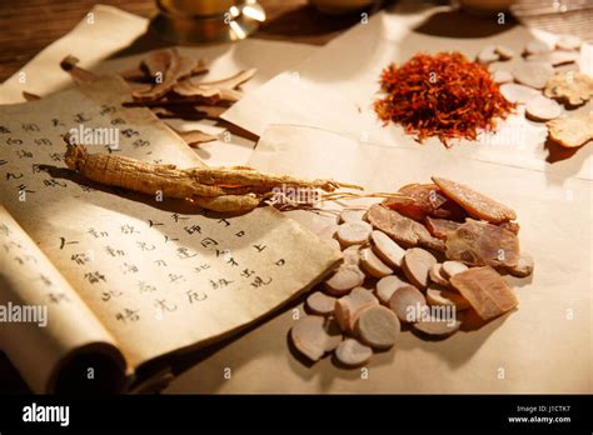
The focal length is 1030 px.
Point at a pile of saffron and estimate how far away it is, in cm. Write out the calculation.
Position in the image: (440, 98)
Endpoints: (382, 90), (513, 105)
Span in the image = sqrt((513 - 382)^2 + (105 - 90)^2) = 132 px
Real span: about 11.1 cm
Depth = focal length * real span / span in the image = 1030 * 11.1 / 132 = 86.6 cm
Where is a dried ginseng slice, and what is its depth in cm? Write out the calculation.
Position in the image: (476, 201)
Endpoints: (433, 179), (513, 219)
Span in the image = sqrt((513 - 433)^2 + (219 - 179)^2) = 89 px
Real span: about 6.4 cm
Depth = focal length * real span / span in the image = 1030 * 6.4 / 89 = 74.1 cm
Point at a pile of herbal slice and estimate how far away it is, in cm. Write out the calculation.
Position in the image: (413, 273)
Endpoints: (290, 335), (516, 215)
Span in the image = sqrt((516 - 290)^2 + (335 - 215)^2) = 256 px
Real span: about 17.1 cm
Depth = focal length * real span / span in the image = 1030 * 17.1 / 256 = 68.8 cm
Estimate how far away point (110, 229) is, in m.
0.698
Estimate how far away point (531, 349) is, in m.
0.653
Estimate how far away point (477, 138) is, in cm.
83.1
